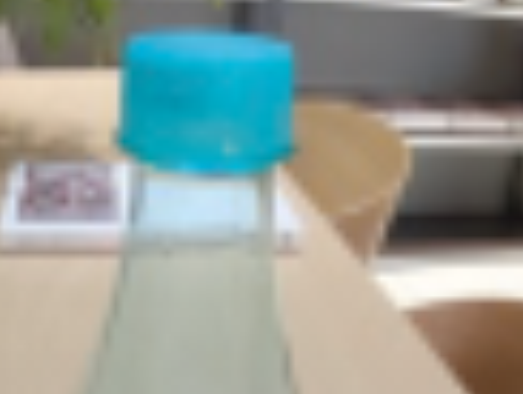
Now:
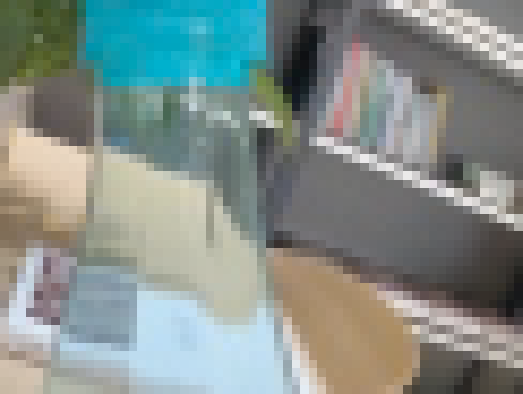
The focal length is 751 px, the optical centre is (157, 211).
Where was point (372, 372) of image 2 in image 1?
[369, 181]
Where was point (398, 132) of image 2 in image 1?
out of view
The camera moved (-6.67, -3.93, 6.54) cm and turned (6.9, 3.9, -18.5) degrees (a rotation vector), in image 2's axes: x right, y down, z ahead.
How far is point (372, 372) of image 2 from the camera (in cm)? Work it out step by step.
Match in image 1: (369, 181)
Lens distortion: too large to triangulate
Depth by eye: about 91.6 cm
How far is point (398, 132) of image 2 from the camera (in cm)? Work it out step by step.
Match in image 1: out of view, so can't triangulate
Depth by eye: about 207.2 cm
